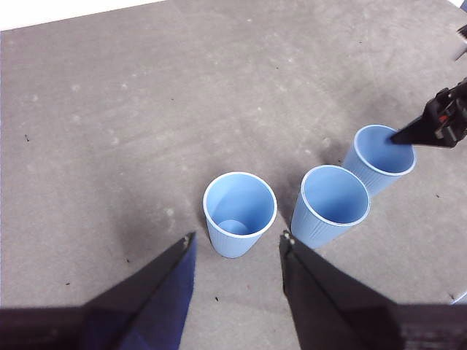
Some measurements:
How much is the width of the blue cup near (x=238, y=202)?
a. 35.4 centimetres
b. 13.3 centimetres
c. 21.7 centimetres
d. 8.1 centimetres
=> d
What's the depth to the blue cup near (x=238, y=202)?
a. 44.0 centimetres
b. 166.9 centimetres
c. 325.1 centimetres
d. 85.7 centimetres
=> a
